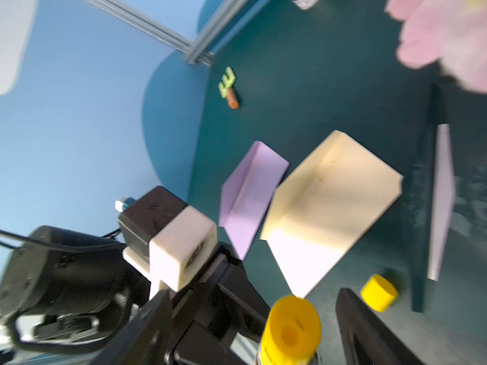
Would the dark green envelope at (420, 201) sit on the left once the photo is rotated through 180 degrees?

yes

Swinging the camera to the right, is the cream envelope at (330, 207) lost from view earlier or later than the middle of the current shot?

later

In a 1x2 grid whose cells are indexed by decreasing x, which cell contains the loose yellow cap at (378, 297), column 0 or column 1?

column 0

If the cream envelope at (330, 207) should be pushed away from the dark green envelope at (420, 201), do the fingers go on its right or left side in the camera image?

right

In pixel coordinates with the origin at the top-left and y increasing downward, which has the smaller y value: the loose yellow cap at (378, 297) or the cream envelope at (330, 207)?

the cream envelope

Say someone nudges the loose yellow cap at (378, 297) straight toward the middle of the picture. Would it slide right or left?

left

